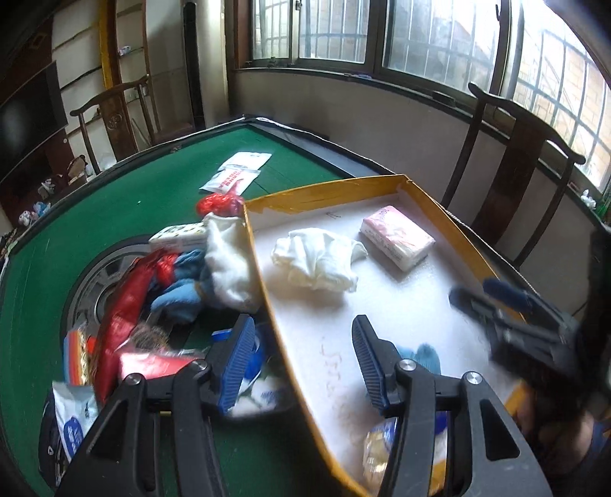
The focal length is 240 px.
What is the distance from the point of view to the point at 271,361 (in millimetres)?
168

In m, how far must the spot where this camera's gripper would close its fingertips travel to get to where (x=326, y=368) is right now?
0.07

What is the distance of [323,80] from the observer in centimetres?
101.5

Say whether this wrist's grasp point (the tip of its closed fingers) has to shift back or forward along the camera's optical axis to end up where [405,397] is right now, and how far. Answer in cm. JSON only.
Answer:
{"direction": "back", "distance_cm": 7.0}

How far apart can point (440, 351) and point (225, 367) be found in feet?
0.63

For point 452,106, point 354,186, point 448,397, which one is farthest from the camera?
point 452,106

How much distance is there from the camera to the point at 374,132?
1007 mm

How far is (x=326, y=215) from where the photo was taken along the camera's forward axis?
0.29 meters

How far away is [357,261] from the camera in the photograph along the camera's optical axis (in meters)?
0.24

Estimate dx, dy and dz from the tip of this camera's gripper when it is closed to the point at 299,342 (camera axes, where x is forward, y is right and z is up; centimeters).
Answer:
(5.8, -0.2, -3.3)

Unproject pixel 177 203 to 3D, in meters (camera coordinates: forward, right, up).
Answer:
(0.332, -0.199, 0.092)

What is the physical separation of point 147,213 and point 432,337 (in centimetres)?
42.4

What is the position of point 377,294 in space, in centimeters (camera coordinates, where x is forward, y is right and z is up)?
(21.9, 7.3, -3.3)

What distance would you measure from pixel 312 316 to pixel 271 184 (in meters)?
0.24

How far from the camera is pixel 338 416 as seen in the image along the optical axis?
0.15m

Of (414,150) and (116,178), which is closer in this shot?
(116,178)

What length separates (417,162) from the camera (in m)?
0.92

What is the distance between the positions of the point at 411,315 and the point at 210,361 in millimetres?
189

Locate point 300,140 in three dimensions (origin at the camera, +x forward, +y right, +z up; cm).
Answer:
(46.9, -0.4, 26.2)

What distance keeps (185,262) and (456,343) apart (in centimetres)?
28.2

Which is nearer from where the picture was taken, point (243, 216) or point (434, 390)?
point (434, 390)

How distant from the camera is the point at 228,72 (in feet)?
4.86

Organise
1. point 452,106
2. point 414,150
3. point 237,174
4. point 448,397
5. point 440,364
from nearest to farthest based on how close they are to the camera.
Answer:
point 448,397 < point 440,364 < point 237,174 < point 452,106 < point 414,150

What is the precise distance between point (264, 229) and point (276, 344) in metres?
0.14

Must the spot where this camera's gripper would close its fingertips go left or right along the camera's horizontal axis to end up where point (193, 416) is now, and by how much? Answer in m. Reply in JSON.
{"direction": "left", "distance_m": 0.032}

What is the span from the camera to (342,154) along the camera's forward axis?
0.43 meters

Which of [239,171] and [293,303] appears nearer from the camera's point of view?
[293,303]
